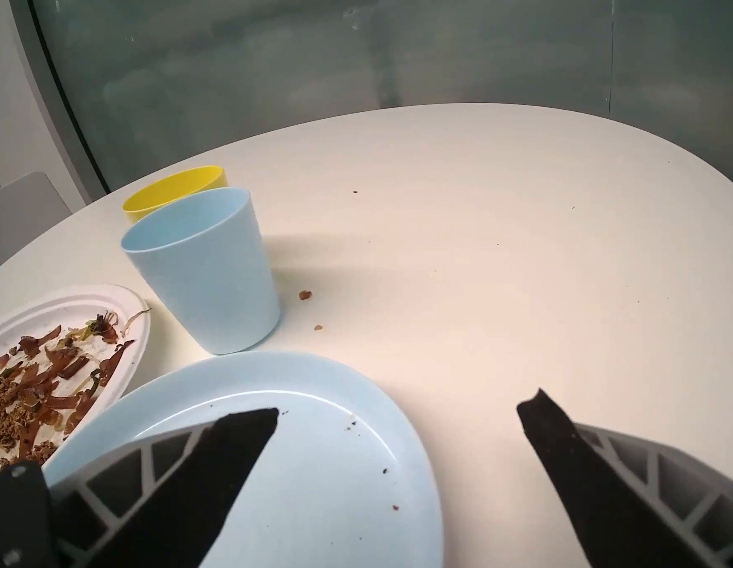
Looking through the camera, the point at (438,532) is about 4.9in away.
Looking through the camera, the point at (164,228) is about 10.0in away.
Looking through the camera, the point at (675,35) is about 22.6in away.
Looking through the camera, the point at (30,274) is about 18.7in away.
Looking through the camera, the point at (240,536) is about 5.9in away.
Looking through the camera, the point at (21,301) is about 16.3in away.
